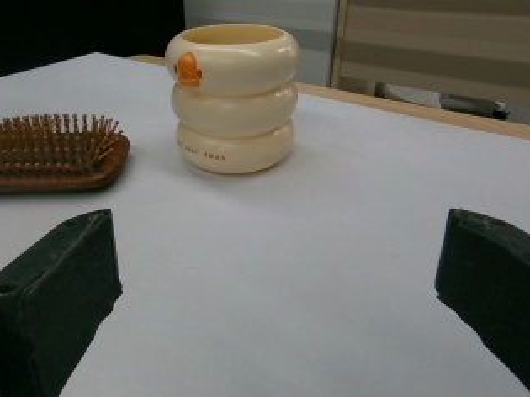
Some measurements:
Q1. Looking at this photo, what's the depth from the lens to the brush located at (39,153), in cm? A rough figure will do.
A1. 28cm

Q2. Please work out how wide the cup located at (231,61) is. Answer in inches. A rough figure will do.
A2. 4in

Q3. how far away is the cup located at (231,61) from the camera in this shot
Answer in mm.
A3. 244mm

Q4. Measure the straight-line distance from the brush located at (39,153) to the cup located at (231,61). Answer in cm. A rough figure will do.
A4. 16cm

